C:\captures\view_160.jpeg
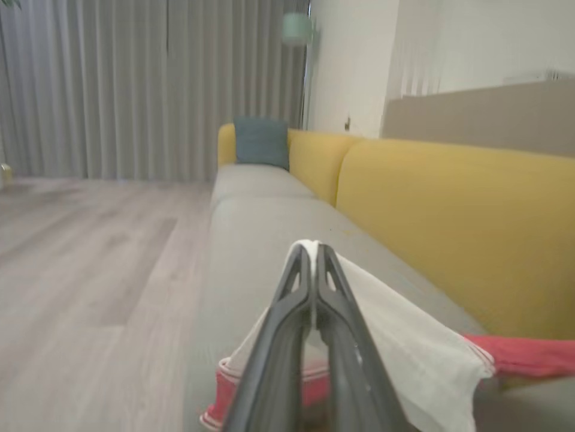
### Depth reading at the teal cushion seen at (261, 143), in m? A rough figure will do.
The teal cushion seen at (261, 143) sits about 2.5 m away.

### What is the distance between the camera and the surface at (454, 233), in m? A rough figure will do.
About 0.7 m.

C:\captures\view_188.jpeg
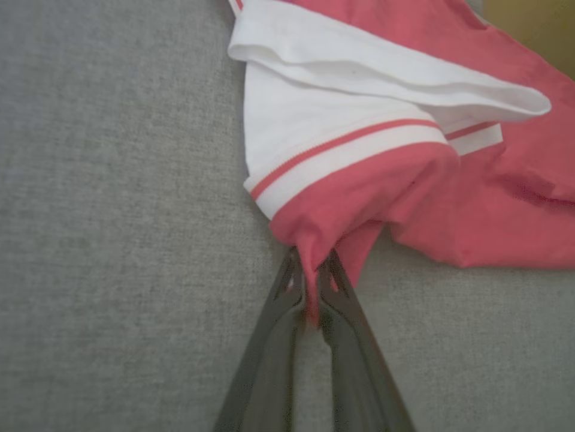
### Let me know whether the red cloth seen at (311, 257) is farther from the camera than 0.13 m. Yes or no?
no

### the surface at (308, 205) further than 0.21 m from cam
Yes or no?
no

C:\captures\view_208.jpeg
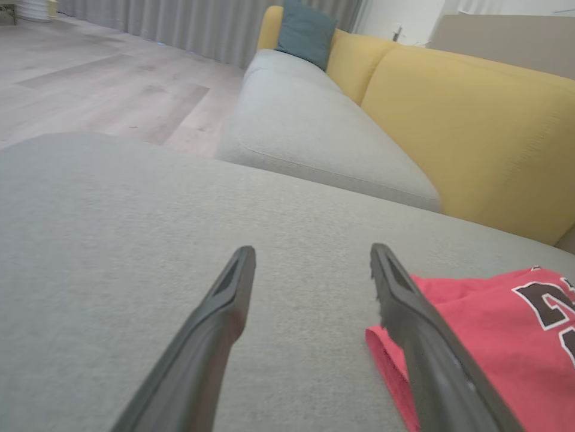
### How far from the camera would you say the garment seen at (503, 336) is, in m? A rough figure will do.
0.2 m, roughly.

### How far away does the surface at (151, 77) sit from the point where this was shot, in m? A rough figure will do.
Somewhere near 2.1 m.

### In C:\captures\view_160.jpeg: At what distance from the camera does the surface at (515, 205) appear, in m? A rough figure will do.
It's roughly 0.5 m from the lens.

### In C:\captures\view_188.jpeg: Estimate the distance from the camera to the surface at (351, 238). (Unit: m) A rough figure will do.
Around 0.1 m.

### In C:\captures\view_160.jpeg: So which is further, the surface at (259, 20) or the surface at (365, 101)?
My answer is the surface at (259, 20).

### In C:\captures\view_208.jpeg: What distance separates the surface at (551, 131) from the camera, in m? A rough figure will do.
That's 0.6 m.

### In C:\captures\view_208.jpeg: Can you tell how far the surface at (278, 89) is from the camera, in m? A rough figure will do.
I'd estimate 1.1 m.

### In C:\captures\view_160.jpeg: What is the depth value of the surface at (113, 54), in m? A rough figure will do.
Estimated at 3.0 m.

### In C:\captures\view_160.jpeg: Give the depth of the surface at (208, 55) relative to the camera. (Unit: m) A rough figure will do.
That's 3.2 m.

